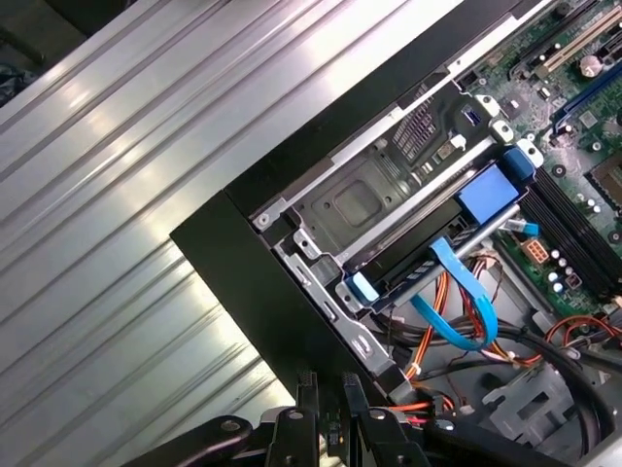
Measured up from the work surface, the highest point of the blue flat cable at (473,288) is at 6.8 in.
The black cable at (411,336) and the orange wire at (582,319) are 6.2 in apart.
